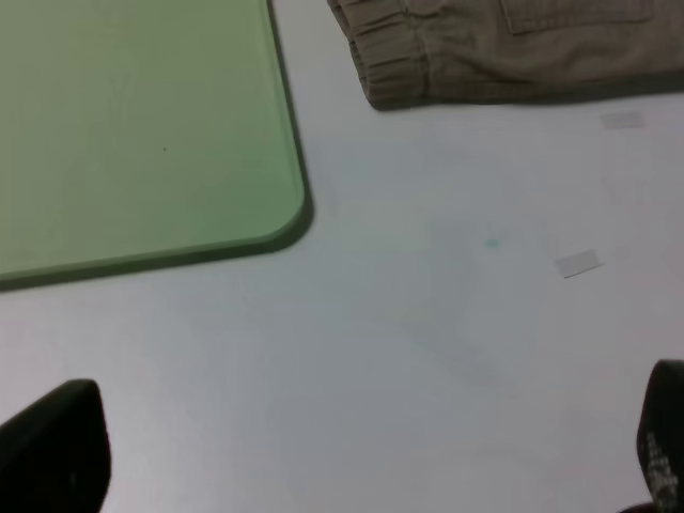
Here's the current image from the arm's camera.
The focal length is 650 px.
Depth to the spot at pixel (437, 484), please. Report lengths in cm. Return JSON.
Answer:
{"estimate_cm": 32.7}
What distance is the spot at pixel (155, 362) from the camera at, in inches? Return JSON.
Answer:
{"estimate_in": 14.0}
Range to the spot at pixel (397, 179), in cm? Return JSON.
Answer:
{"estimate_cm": 42.3}
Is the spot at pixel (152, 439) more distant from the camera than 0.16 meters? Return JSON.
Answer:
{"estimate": true}
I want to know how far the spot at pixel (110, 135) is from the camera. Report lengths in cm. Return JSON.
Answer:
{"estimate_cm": 42.6}
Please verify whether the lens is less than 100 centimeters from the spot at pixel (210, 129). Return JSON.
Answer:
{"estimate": true}
